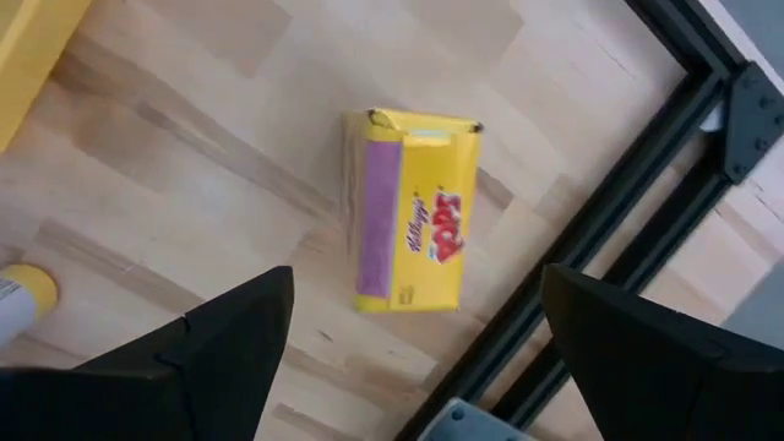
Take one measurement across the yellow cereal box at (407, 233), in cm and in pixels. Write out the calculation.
Physical span ≈ 6.9 cm
Edge pixels: (404, 312), (414, 112)
Span in the image = √((414 − 404)² + (312 − 112)²) = 200 px
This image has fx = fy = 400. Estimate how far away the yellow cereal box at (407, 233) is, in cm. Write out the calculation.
Distance from the camera = focal length × physical span ÷ span in the image = 400 × 6.9 ÷ 200 = 13.8 cm
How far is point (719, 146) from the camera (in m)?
0.275
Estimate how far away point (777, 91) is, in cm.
26.6
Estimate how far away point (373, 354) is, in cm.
28.9
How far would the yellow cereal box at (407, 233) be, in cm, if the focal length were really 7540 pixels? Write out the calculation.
Distance from the camera = focal length × physical span ÷ span in the image = 7540 × 6.9 ÷ 200 = 260.1 cm
